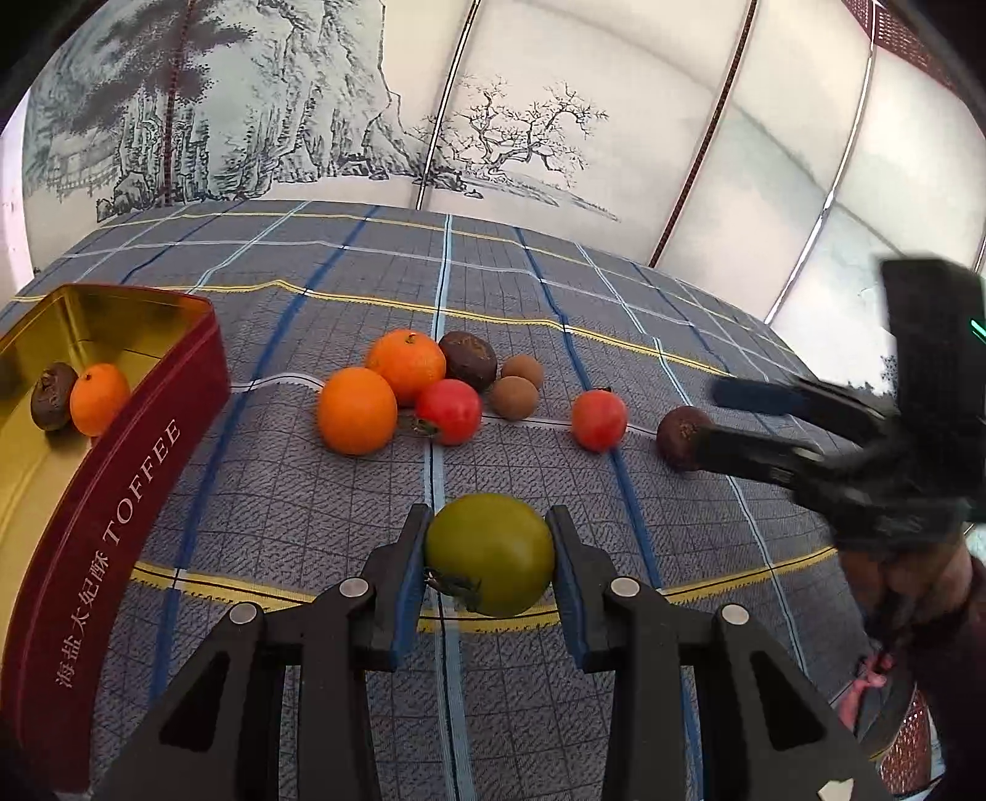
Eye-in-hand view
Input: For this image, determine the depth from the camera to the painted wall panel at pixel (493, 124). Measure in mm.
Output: 500
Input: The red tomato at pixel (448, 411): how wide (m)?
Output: 0.027
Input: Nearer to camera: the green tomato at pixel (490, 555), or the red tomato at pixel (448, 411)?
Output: green tomato
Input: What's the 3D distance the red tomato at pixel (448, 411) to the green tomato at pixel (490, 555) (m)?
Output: 0.087
